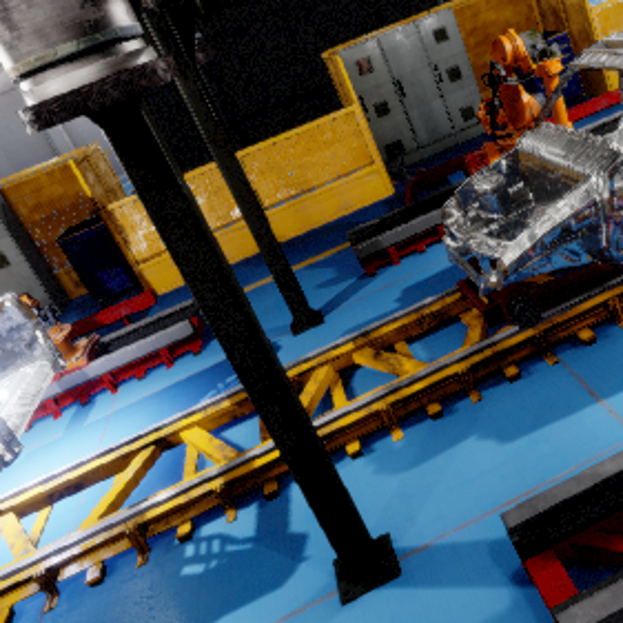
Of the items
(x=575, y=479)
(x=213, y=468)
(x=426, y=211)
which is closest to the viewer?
(x=575, y=479)

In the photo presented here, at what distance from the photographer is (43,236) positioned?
1294 centimetres

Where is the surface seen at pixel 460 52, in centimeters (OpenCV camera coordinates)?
(257, -446, 1160)

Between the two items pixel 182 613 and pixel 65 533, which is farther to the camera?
pixel 65 533

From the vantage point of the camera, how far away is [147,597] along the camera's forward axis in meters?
5.06

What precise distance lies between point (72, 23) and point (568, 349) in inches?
160

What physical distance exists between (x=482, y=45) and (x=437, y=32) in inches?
51.2

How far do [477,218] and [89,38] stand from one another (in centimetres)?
428

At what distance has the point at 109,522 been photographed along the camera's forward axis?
558 centimetres

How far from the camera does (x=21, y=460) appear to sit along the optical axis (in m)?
8.01

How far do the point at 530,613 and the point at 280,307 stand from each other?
5.66m

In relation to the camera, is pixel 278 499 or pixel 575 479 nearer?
pixel 575 479

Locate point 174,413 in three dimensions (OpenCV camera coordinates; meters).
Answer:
(-1.24, 0.96, 7.39)

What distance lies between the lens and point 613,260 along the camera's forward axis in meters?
4.93

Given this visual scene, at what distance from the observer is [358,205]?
11.1 m

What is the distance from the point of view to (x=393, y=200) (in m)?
10.7

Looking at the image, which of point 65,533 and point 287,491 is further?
point 65,533

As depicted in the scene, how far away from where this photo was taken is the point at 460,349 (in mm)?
5538

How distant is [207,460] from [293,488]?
1.18 metres

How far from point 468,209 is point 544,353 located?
1747 mm

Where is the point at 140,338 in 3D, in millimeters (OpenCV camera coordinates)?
(-1907, 275, 9059)

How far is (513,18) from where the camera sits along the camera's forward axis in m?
12.1

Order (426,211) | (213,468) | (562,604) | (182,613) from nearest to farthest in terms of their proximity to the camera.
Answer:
1. (562,604)
2. (182,613)
3. (213,468)
4. (426,211)
